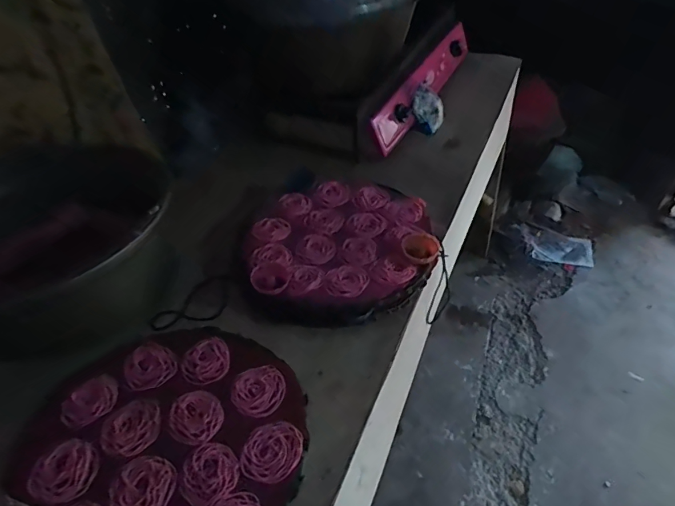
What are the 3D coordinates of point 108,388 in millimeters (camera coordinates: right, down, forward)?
(-333, 198, 630)

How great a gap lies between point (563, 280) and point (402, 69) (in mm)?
1385

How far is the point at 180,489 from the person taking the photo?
517 millimetres

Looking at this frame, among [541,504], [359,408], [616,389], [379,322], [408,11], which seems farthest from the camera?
[616,389]

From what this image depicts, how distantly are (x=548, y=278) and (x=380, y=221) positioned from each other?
60.58 inches

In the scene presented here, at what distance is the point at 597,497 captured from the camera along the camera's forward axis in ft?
4.496

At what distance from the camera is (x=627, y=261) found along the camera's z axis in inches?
82.64

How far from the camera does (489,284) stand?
209.3 cm

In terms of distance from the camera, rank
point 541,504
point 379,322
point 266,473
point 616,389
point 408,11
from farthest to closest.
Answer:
point 616,389 → point 541,504 → point 408,11 → point 379,322 → point 266,473

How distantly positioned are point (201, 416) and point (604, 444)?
1497 millimetres

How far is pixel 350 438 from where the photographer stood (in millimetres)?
570

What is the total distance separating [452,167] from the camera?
1203 millimetres

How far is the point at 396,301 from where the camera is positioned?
703mm

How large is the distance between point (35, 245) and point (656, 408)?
2.009 meters

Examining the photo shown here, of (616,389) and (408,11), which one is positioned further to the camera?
(616,389)

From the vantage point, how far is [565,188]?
8.481 ft

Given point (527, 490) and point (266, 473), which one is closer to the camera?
point (266, 473)

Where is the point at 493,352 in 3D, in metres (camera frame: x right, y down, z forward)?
(0.645, 0.411, 1.792)

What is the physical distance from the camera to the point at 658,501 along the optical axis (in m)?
1.361

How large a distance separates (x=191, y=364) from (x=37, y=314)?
38.0cm

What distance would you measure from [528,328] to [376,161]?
122.0cm

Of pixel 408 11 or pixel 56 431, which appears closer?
pixel 56 431

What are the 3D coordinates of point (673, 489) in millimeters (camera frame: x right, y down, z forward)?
(1069, 753, 1376)
